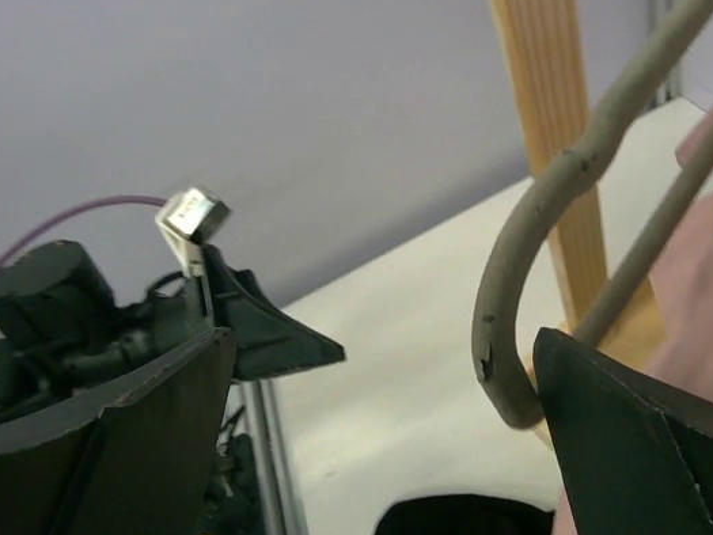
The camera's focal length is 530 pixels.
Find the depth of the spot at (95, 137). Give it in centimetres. 61.1 centimetres
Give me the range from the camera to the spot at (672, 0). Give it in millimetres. 645 millimetres
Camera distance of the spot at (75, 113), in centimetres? 58.8 centimetres
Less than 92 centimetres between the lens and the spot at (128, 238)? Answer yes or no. yes
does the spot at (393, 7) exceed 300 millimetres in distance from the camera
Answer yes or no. yes
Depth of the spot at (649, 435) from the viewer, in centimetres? 8.2 centimetres
